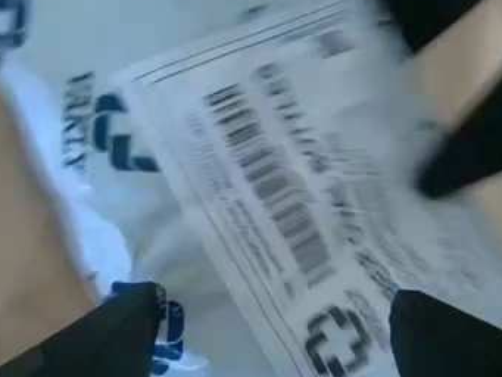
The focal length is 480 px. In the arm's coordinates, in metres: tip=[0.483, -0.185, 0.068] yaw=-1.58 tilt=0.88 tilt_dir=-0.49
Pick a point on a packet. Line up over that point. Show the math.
Packet: at (268, 205)
Spot straight below the gripper: (245, 316)
Error right in the picture: about 0.004 m
Error up in the picture: about 0.029 m
Picture right, in the arm's axes = (cos(yaw), sin(yaw)) = (cos(-1.58), sin(-1.58)) = (-0.009, -1.000)
Picture up, in the arm's axes = (-sin(yaw), cos(yaw)) = (1.000, -0.009)
Move = error right * picture right + error up * picture up = 0.004 * (-0.009, -1.000) + 0.029 * (1.000, -0.009) = (0.029, -0.004) m
Goal = tip + move = (0.483, -0.185) + (0.029, -0.004) = (0.512, -0.189) m
Length of the move = sqrt(0.029^2 + (-0.004)^2) = 0.029 m
Lined up to begin with (within 0.02 m)? 0.029 >= 0.02, so no
